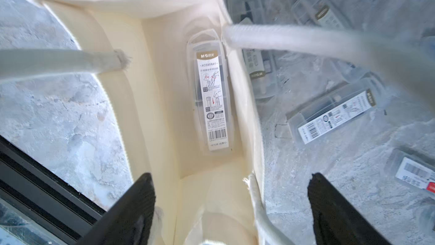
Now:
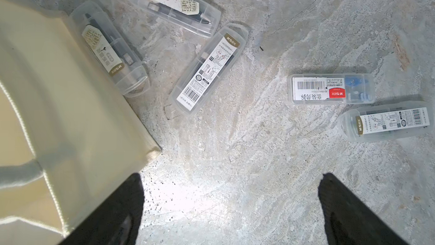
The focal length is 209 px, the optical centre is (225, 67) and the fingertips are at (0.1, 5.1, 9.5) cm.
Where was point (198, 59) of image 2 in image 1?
[330, 98]
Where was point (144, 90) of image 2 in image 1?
[267, 102]
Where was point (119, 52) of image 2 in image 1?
[264, 58]
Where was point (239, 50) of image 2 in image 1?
[370, 108]
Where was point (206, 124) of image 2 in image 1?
[305, 156]
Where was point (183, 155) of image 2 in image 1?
[275, 173]
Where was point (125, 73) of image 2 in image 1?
[262, 82]
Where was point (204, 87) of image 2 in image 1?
[326, 129]
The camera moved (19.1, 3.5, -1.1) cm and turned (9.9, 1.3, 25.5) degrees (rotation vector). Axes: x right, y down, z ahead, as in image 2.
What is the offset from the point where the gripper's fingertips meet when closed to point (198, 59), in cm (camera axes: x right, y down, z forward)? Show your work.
Match in image 1: (330, 98)
Lens distortion: small
Without the rotation = (330, 98) rotated by (-9.9, -1.3, -25.5) degrees = (337, 86)
Disparity in x = 337 - 198 = 139 px
Pixels from centre = 337 - 225 = 112 px
Depth = (focal length * move right - pixels from centre * move ahead) / disparity = (209 * 19.1 - 112 * (-1.1)) / 139 = (3991.9 - (-123.2)) / 139 = 4115.1 / 139 = 29.6 cm
Right of the camera = (x - centre x) * depth / focal length = (198 - 225) * 29.6 / 209 = -3.8 cm
Down from the camera = (y - centre y) * depth / focal length = (59 - 67) * 29.6 / 209 = -1.1 cm
Offset = (right, down, depth) - fingertips = (-3.8, -1.1, 29.6) - (0.1, 5.1, 9.5) = (-3.9, -6.2, 20.1) cm
Between the fingers? no
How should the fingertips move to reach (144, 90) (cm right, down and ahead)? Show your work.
Match in image 1: (267, 102)
Lens distortion: small
Without the rotation = (267, 102) rotated by (-9.9, -1.3, -25.5) degrees = (283, 117)
Disparity in x = 283 - 144 = 139 px
Pixels from centre = 283 - 225 = 58 px
Depth = (focal length * move right - pixels from centre * move ahead) / disparity = (209 * 19.1 - 58 * (-1.1)) / 139 = (3991.9 - (-63.8)) / 139 = 4055.7 / 139 = 29.2 cm
Right of the camera ≈ -11.4 cm
Down from the camera ≈ 3.1 cm
Offset = (right, down, depth) - fingertips = (-11.4, 3.1, 29.2) - (0.1, 5.1, 9.5) = (-11.5, -2.0, 19.7) cm
Between the fingers? no
